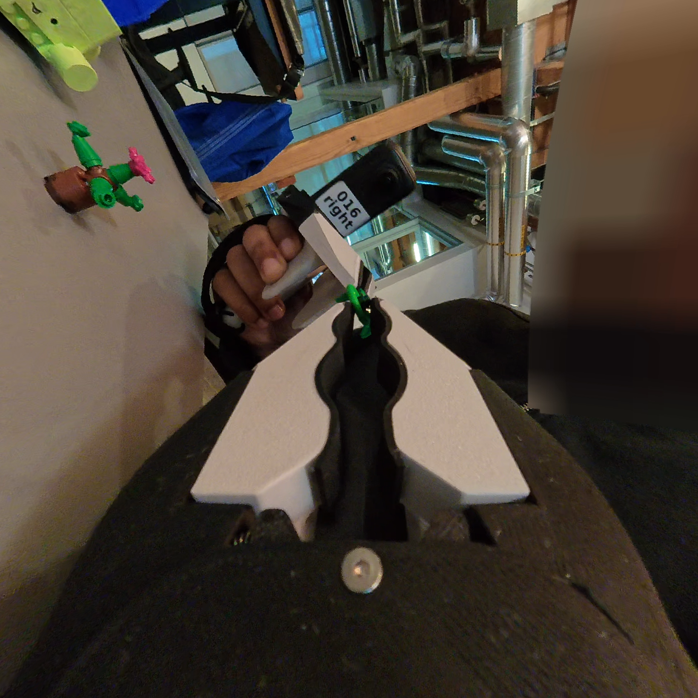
Compute the norm of the vector from the spot at pixel (x=315, y=428) to the spot at pixel (x=151, y=216). In cm, please. Round it.
roughly 25 cm

What is the distance between the camera and the spot at pixel (x=151, y=216) (cm)? Round it.
Around 26 cm.

Is the spot at pixel (x=168, y=419) nearer than 10 cm to the camera or not?
no

I need to know which is nearer the camera, the spot at pixel (x=315, y=428) or the spot at pixel (x=159, y=239).
The spot at pixel (x=315, y=428), I think.

Report the depth value at the spot at pixel (x=126, y=487). In cm, please. Round it.
That's 7 cm.

